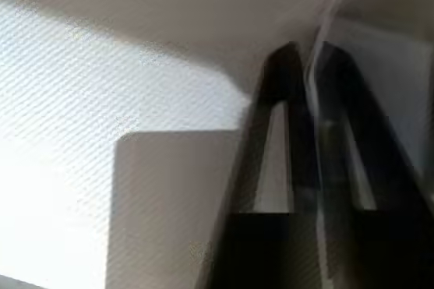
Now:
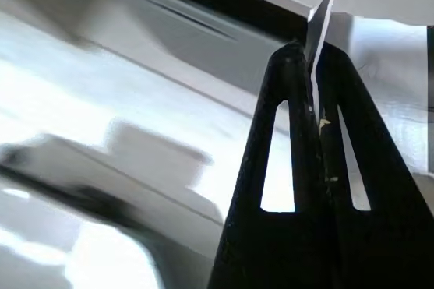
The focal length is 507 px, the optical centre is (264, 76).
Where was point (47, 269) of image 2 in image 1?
out of view
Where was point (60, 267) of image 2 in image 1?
out of view
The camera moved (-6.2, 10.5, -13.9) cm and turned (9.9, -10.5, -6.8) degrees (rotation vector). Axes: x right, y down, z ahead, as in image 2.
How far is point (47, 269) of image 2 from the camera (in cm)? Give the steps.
Same point in image 1: out of view, so can't triangulate
Depth ≈ 42.7 cm
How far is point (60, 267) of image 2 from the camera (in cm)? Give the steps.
Same point in image 1: out of view, so can't triangulate
Depth ≈ 42.6 cm
